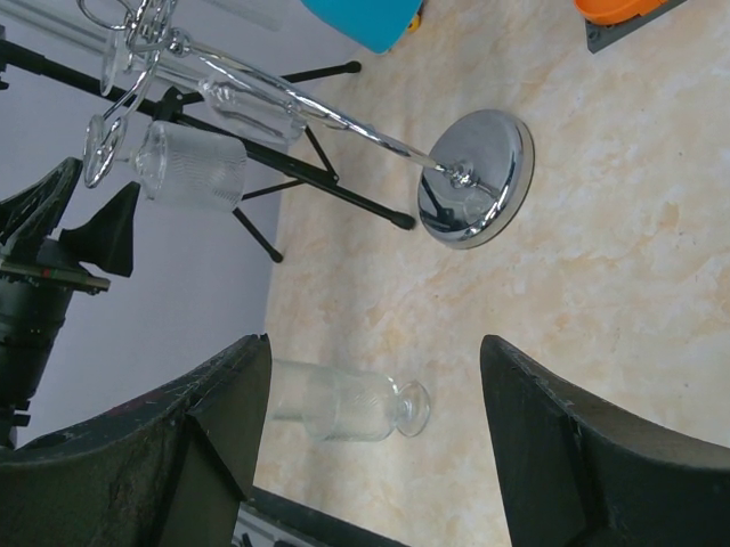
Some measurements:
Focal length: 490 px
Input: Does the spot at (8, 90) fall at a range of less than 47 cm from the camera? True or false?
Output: False
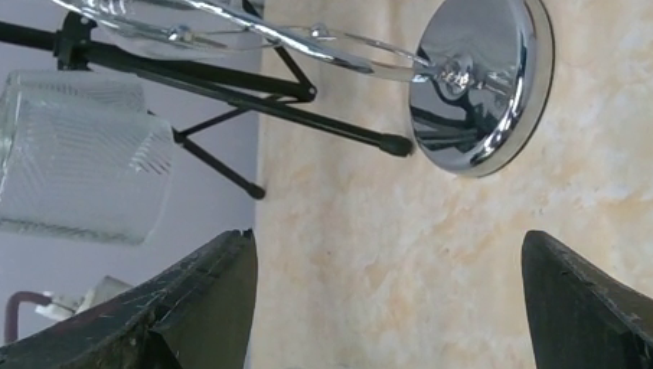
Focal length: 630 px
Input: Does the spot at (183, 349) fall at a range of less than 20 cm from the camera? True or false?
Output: True
